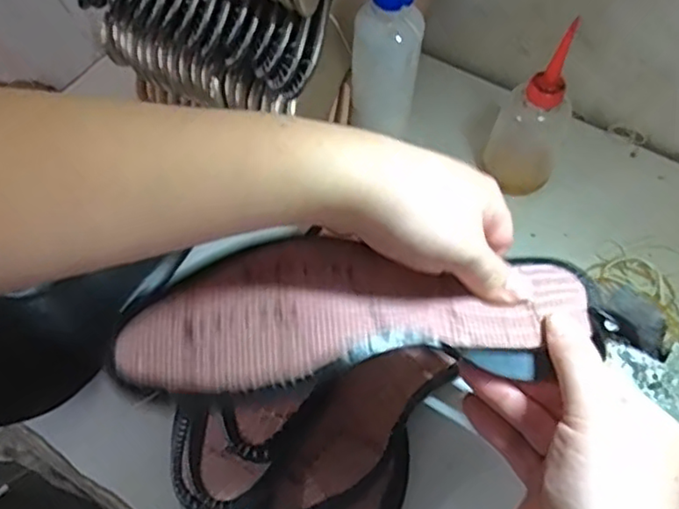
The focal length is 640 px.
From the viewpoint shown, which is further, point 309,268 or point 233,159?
point 309,268

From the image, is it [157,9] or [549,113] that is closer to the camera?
[157,9]

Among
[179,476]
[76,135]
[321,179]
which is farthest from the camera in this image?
[179,476]

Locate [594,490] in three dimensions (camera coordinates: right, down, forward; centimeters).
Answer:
(9.9, 9.2, 24.9)

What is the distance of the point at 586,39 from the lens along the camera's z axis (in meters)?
0.578

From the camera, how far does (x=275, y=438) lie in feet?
1.311

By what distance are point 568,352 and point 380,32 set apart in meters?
0.306

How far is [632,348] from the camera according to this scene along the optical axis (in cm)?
32.3

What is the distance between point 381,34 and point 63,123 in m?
0.331

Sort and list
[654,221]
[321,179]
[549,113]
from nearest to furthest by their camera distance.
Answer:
1. [321,179]
2. [549,113]
3. [654,221]

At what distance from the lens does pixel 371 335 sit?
29.6cm

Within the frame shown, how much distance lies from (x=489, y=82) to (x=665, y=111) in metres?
0.161

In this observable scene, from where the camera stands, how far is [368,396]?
44.8 cm

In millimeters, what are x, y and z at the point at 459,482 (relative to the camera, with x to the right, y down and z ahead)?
(86, 163, 459)

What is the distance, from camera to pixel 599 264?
1.814 ft

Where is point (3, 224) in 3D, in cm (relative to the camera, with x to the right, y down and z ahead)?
(-11.7, -1.1, 22.4)

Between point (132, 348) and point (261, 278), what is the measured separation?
68 millimetres

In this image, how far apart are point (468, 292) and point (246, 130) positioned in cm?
14.3

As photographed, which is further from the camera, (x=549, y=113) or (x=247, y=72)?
(x=549, y=113)

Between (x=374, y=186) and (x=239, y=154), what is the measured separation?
0.057 metres

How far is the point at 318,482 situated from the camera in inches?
17.08

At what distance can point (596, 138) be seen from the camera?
630 mm

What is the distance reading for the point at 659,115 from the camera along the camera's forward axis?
23.25 inches
